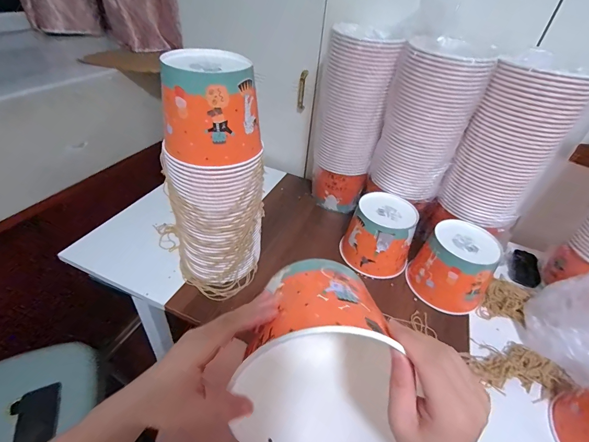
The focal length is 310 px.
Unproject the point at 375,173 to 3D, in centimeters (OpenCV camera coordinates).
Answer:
(19.9, -11.8, 75.6)

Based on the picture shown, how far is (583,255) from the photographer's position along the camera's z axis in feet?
2.069

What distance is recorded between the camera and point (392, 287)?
2.259 ft

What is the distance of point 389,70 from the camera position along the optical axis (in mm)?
628

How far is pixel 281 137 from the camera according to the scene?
1.462 m

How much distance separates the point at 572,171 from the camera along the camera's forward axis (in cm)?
75.8

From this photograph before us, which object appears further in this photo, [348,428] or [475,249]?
[475,249]

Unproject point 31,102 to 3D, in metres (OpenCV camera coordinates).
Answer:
(-0.673, -0.305, 0.792)

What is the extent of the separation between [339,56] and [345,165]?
25.3 cm

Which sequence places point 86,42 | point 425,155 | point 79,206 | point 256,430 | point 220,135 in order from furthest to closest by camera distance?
point 86,42
point 79,206
point 425,155
point 220,135
point 256,430

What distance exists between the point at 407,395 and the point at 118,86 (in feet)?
3.857

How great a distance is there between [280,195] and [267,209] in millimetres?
85

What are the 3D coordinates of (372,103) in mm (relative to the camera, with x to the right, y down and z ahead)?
(171, -258, 677)

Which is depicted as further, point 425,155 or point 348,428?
point 425,155

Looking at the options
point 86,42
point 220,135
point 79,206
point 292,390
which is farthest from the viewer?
point 86,42

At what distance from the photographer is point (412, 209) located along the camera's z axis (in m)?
0.681

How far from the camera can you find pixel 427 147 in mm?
672

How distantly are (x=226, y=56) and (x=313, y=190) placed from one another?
1.625 feet

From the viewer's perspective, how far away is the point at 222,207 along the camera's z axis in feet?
1.765

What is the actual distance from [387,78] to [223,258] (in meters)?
0.498

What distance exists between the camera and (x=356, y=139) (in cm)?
74.2

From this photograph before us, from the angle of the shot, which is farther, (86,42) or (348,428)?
(86,42)

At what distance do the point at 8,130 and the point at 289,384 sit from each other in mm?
952
